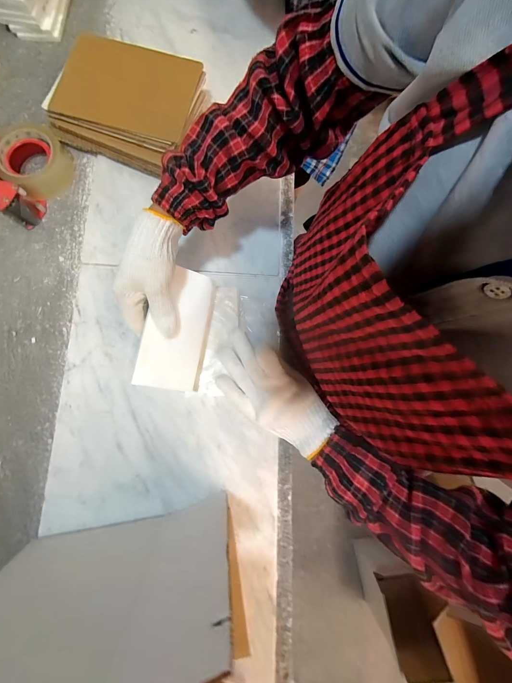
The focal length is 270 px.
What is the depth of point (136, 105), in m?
0.396
